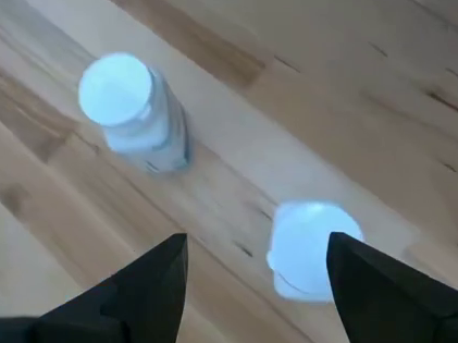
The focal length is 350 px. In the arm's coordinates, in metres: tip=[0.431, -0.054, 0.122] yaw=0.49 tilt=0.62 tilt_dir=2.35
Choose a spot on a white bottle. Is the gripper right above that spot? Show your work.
White bottle: at (314, 252)
Spot straight below the gripper: (272, 256)
Error right in the image ≈ 0.018 m
Error up in the image ≈ 0.002 m
Image right, in the arm's axes = (cos(yaw), sin(yaw)) = (cos(0.49), sin(0.49)) = (0.882, 0.471)
Image up, in the arm's axes = (-sin(yaw), cos(yaw)) = (-0.471, 0.882)
Move = error right × image right + error up × image up = 0.018 × (0.882, 0.471) + 0.002 × (-0.471, 0.882) = (0.015, 0.010) m
Target = tip + move = (0.431, -0.054) + (0.015, 0.010) = (0.446, -0.044) m
Length of the move = √(0.015² + 0.010²) = 0.018 m
Lined up (within 0.02 m)? 0.018 < 0.02, so yes
